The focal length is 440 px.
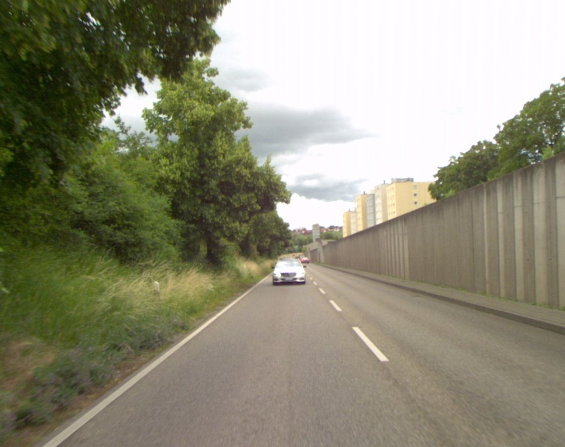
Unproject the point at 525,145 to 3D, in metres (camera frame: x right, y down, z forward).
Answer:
(32.59, -10.20, 59.46)

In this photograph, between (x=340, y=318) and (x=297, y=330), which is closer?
(x=297, y=330)

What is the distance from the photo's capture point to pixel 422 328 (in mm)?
9495

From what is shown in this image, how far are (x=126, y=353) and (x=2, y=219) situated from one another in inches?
159

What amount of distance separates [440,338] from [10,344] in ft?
23.6

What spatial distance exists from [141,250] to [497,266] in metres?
10.7

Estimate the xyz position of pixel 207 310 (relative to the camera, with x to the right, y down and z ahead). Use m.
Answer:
(-2.36, 2.77, 13.88)

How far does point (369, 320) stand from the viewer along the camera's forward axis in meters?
10.9

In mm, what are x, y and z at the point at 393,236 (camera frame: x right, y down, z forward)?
(6293, 790, 24733)

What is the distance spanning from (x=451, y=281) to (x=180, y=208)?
12.8 meters

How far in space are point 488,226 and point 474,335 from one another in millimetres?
5130

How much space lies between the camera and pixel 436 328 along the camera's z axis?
9402mm

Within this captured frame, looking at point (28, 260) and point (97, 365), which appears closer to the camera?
point (97, 365)

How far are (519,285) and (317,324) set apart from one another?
206 inches

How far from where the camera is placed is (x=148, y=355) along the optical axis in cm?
757

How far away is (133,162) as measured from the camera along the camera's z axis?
698 inches

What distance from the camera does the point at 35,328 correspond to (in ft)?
20.9

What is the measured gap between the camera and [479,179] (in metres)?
74.3

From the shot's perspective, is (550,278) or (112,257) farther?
(112,257)

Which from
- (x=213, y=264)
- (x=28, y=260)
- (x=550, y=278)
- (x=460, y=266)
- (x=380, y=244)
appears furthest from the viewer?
(x=380, y=244)

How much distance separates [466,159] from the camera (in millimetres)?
80464

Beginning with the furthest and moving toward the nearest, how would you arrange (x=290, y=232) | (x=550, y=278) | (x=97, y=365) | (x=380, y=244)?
(x=290, y=232)
(x=380, y=244)
(x=550, y=278)
(x=97, y=365)

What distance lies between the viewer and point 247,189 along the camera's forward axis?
75.0 feet
